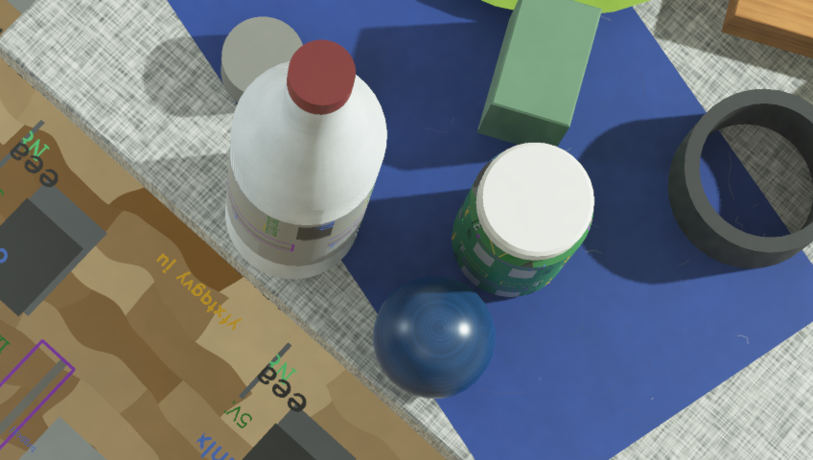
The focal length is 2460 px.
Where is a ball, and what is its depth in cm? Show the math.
Position in the image: (433, 337)
Edges: (379, 310), (488, 364)
Size in pixels = sqrt((488 - 379)^2 + (364 - 310)^2) = 122 px
Real size: about 6.6 cm
Distance from the camera = focal length * real size / size in pixels = 2460 * 6.6 / 122 = 133.1 cm
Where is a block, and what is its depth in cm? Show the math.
Position in the image: (540, 71)
Edges: (497, 59), (581, 82)
Size in pixels = sqrt((581 - 497)^2 + (82 - 59)^2) = 87 px
Real size: about 4.8 cm
Distance from the camera = focal length * real size / size in pixels = 2460 * 4.8 / 87 = 135.7 cm
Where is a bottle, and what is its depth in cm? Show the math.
Position in the image: (303, 162)
Edges: (229, 153), (380, 165)
Size in pixels = sqrt((380 - 229)^2 + (165 - 153)^2) = 151 px
Real size: about 7.3 cm
Distance from the camera = focal length * real size / size in pixels = 2460 * 7.3 / 151 = 118.9 cm
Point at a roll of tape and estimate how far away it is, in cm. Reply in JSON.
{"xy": [692, 195], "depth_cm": 135.2}
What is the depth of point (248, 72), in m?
1.361
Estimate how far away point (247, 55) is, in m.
1.363
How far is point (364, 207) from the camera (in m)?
1.275
